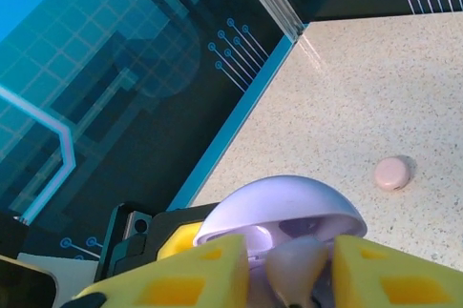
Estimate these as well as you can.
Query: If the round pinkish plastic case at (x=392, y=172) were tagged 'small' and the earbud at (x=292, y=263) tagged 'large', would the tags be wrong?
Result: Yes.
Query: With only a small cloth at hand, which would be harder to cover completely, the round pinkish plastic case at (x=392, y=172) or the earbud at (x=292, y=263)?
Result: The round pinkish plastic case.
